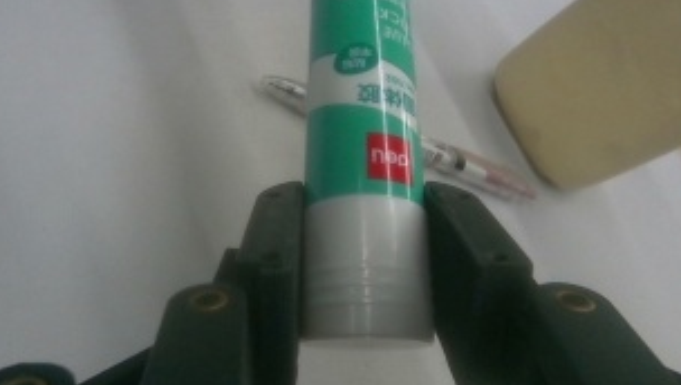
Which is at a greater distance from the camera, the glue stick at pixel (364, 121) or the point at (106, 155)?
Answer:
Checking the glue stick at pixel (364, 121) against the point at (106, 155), the farther from the camera turns out to be the point at (106, 155).
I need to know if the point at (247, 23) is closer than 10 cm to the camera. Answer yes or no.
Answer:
No.
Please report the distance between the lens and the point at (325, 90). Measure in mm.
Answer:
In camera coordinates, the point at (325, 90) has a depth of 92 mm.
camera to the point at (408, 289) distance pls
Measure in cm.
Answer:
The camera sees the point at (408, 289) at a depth of 7.8 cm.
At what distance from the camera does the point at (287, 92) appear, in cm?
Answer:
The distance between the lens and the point at (287, 92) is 18.0 cm.
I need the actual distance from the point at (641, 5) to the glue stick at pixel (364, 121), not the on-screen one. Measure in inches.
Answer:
In the real scene, the point at (641, 5) and the glue stick at pixel (364, 121) are separated by 7.3 in, point to point.
